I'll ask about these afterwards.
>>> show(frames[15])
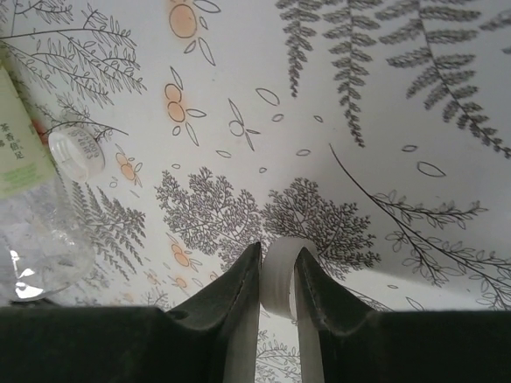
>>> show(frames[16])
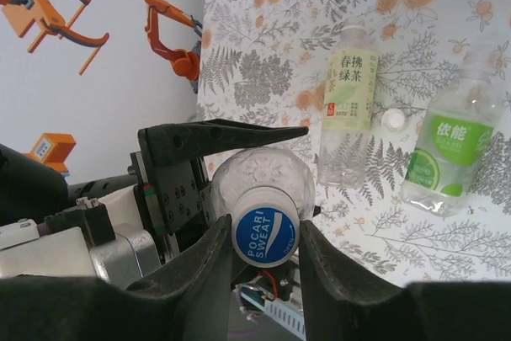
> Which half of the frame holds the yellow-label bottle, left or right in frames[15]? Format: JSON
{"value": "left"}
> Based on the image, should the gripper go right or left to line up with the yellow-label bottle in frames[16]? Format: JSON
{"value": "right"}
